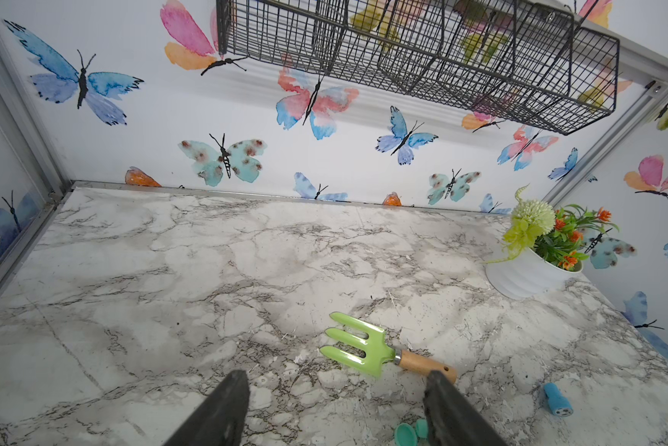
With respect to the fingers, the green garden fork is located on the right.
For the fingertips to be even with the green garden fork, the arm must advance 19.7 cm.
